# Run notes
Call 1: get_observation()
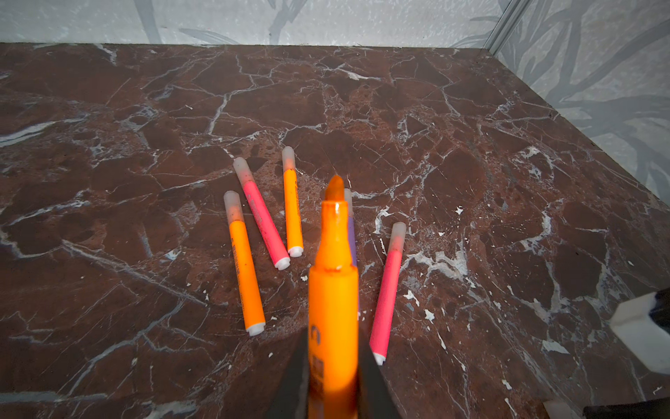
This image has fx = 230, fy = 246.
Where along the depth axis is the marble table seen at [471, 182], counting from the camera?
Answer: 34 cm
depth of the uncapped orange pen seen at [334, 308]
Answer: 7 cm
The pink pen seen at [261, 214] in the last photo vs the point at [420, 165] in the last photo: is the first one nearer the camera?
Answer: yes
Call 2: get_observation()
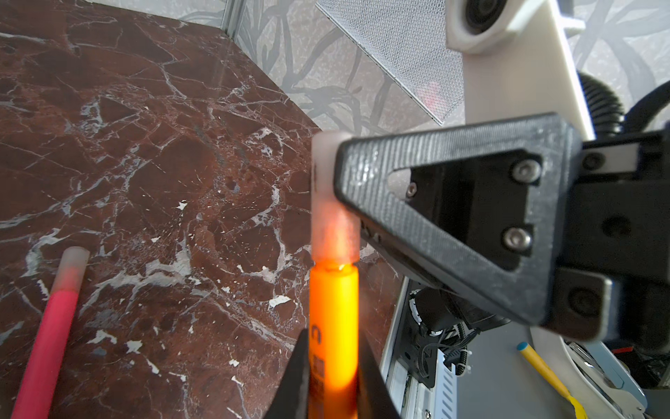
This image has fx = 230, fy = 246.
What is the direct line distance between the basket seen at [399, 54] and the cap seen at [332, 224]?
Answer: 59 cm
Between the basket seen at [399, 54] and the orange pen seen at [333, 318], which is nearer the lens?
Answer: the orange pen
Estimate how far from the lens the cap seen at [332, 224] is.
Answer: 7 cm
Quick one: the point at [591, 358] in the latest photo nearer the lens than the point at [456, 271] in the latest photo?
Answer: no
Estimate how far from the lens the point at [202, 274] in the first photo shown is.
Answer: 21 cm
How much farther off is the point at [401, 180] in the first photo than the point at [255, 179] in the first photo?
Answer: 4 cm
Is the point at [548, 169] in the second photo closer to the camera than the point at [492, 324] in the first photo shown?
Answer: yes
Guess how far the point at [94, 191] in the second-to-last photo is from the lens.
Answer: 24 cm
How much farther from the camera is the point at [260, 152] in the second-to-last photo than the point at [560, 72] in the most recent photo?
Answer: 21 cm
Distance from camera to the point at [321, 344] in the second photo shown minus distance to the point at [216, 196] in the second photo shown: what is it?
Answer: -25 cm
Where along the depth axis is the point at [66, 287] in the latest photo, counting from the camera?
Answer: 18 cm
